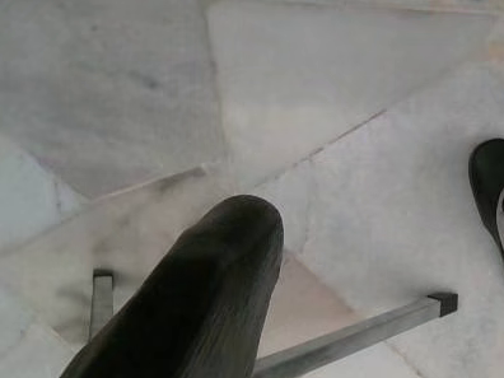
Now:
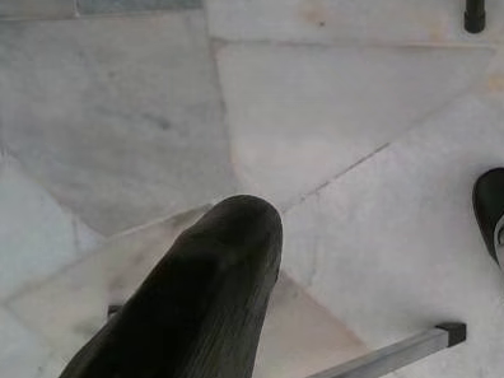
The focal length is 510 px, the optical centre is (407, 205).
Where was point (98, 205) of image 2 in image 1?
[81, 166]
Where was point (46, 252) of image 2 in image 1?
[26, 213]
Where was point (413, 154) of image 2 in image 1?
[409, 122]
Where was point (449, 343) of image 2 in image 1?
[441, 312]
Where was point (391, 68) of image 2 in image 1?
[389, 32]
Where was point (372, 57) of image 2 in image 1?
[370, 20]
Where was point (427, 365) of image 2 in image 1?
[417, 334]
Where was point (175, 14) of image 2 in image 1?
out of view
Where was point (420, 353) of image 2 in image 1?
[413, 322]
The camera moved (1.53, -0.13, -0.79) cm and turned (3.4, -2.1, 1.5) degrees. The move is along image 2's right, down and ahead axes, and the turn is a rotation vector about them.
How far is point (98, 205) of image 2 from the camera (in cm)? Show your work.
Match in image 1: (81, 166)
Lens distortion: small
With the camera's turn undone = (81, 166) rotated by (-3.4, 2.1, -1.5) degrees = (107, 205)
Parallax in x = 107 - 98 = 9 px, too small to triangulate
Depth ≈ 62.3 cm
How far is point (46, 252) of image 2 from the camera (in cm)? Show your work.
Match in image 1: (26, 213)
Lens distortion: too large to triangulate
Depth ≈ 63.0 cm
